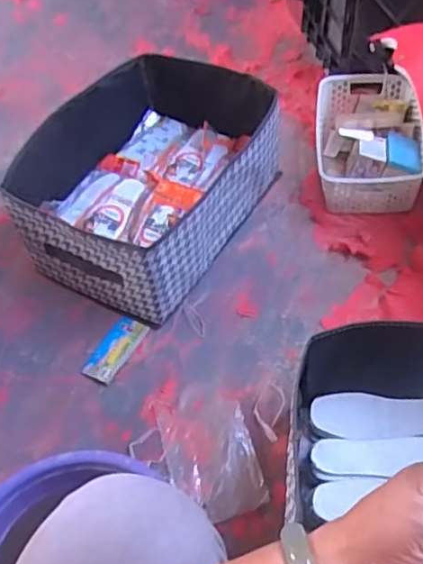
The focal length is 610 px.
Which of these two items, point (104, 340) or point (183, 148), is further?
point (183, 148)

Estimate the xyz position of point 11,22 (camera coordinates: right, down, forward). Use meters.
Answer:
(-0.487, -0.627, 1.637)

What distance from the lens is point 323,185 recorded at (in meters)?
1.145

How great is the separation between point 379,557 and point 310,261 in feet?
2.734

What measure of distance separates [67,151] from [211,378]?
1.623 feet

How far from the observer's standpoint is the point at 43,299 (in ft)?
3.614

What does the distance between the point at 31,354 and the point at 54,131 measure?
38.0 cm

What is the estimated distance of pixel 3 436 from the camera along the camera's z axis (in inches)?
36.86

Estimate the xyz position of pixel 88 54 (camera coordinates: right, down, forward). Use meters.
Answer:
(-0.289, -0.536, 1.567)

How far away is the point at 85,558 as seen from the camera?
0.345 metres

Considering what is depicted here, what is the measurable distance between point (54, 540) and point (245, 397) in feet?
1.907

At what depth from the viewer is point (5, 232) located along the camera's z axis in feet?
3.936

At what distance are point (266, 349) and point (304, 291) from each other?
5.25 inches

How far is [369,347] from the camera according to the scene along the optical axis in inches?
32.02

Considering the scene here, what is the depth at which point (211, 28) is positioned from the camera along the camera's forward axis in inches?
62.45

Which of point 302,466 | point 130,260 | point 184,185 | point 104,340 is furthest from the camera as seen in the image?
point 184,185

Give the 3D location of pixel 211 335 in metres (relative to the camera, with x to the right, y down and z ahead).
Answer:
(0.001, 0.090, 1.004)

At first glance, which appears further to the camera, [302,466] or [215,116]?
[215,116]

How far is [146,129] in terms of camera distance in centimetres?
127.4

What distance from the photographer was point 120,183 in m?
1.158

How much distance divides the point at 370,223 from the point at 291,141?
0.288m

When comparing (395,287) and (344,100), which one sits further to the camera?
(344,100)

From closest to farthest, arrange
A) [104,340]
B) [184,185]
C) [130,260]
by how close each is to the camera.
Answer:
[130,260] < [104,340] < [184,185]
